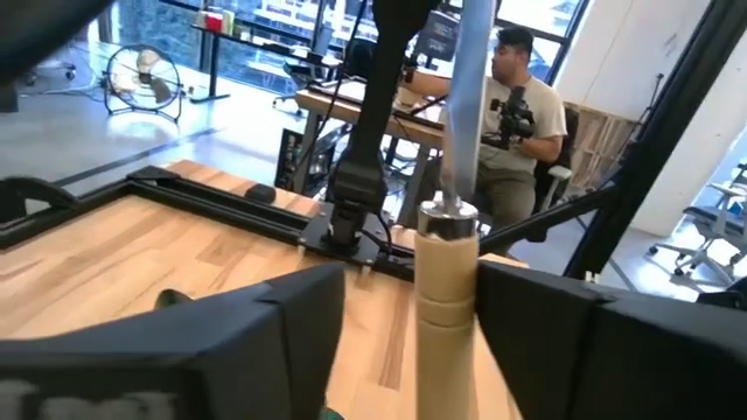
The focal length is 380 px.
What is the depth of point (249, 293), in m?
0.071
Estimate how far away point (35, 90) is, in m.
3.280
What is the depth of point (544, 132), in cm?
184.7
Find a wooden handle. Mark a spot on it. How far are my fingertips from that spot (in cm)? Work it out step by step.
Where the fingertips would meet: pixel (411, 279), depth ≈ 11.0 cm
Wooden handle: pixel (445, 257), depth ≈ 9.6 cm
Forward = object depth − fingertip depth = 9.6 − 11.0 = -1.4 cm
Right of the fingertips ≈ 0.7 cm
Down from the fingertips ≈ -0.8 cm
Total distance = √(forward² + right² + down²) = √((-1.4)² + 0.7² + (-0.8)²) = 1.8 cm
